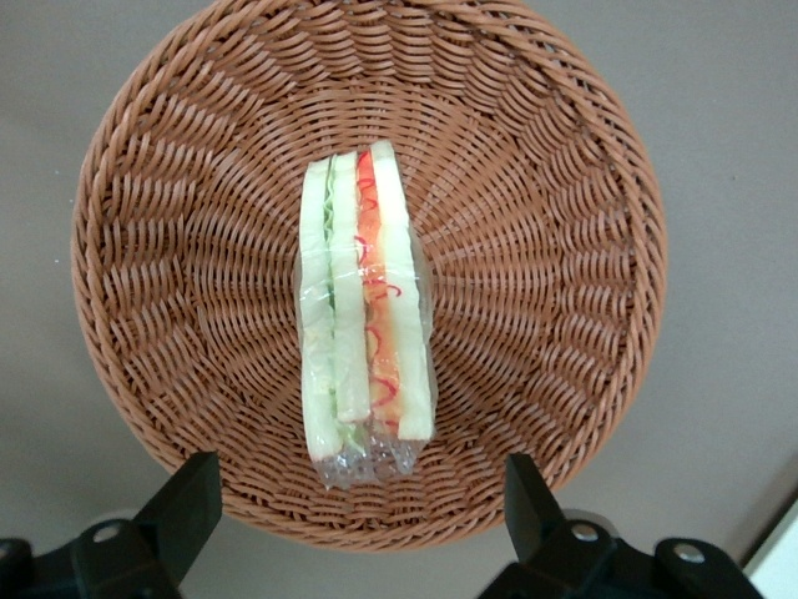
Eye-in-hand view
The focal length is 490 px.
1. Dragging the reddish-brown woven basket at (549, 250) to the left in the image: away from the centre or toward the centre?
Toward the centre
2. Pulling the reddish-brown woven basket at (549, 250) toward the side edge of the photo it's closest to: left or right?
Right
